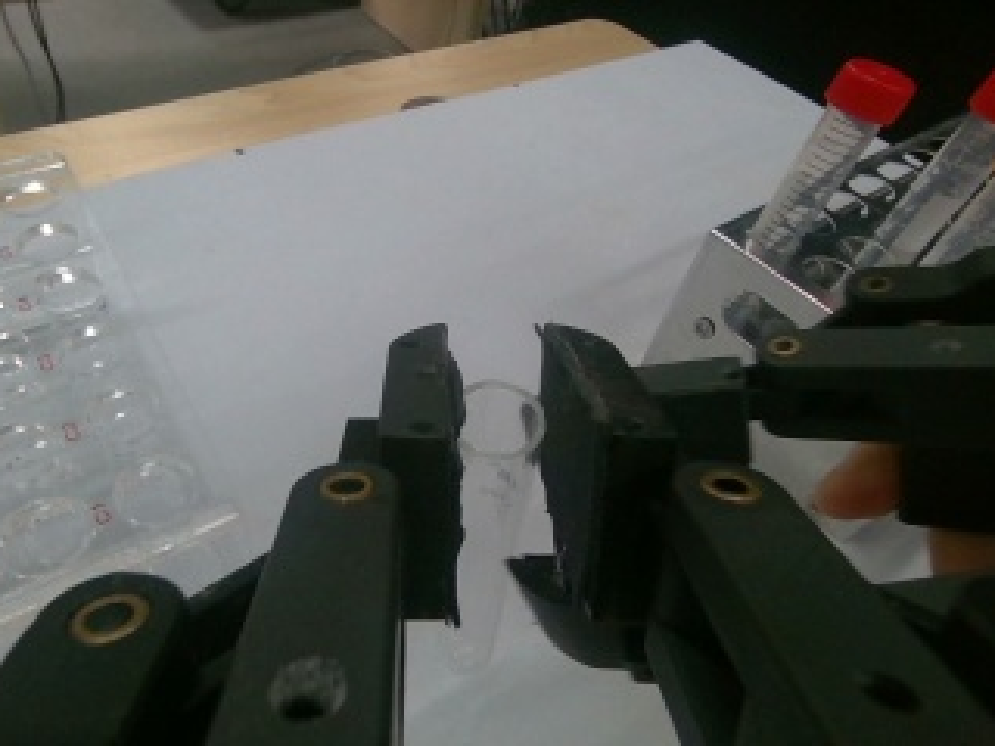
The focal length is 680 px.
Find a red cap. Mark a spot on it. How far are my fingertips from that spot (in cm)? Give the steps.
Where the fingertips would meet: pixel (485, 384), depth ≈ 11.2 cm
Red cap: pixel (872, 91), depth ≈ 19.4 cm
Ahead = object depth - fingertip depth = 19.4 - 11.2 = 8.2 cm
Right of the fingertips ≈ 12.0 cm
Down from the fingertips ≈ -8.4 cm
Straight-line distance = √(ahead² + right² + down²) = √(8.2² + 12.0² + (-8.4)²) = 16.8 cm
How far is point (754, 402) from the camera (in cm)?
11.4
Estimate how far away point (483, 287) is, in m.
0.316
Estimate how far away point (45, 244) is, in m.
0.199
